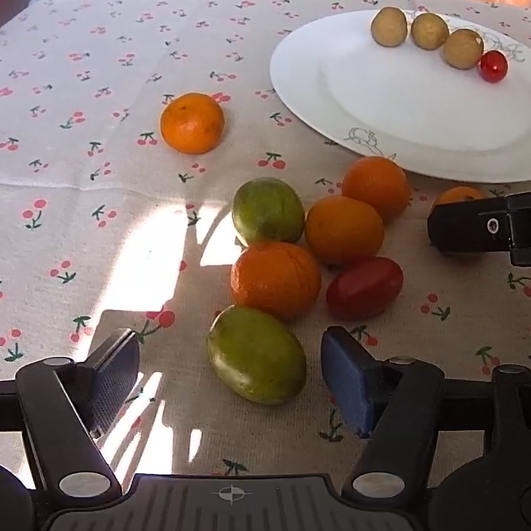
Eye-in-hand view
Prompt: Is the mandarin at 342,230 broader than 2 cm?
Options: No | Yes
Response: Yes

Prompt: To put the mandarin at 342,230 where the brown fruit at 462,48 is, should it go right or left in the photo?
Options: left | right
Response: right

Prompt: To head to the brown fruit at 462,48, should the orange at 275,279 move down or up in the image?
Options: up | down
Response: up

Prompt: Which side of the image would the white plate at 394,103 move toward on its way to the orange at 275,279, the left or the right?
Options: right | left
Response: left

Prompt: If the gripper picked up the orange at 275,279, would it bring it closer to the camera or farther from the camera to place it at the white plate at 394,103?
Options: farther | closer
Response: farther

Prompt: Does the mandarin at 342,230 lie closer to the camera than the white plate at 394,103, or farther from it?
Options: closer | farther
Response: closer

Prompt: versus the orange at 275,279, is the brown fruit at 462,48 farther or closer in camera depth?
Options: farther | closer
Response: farther

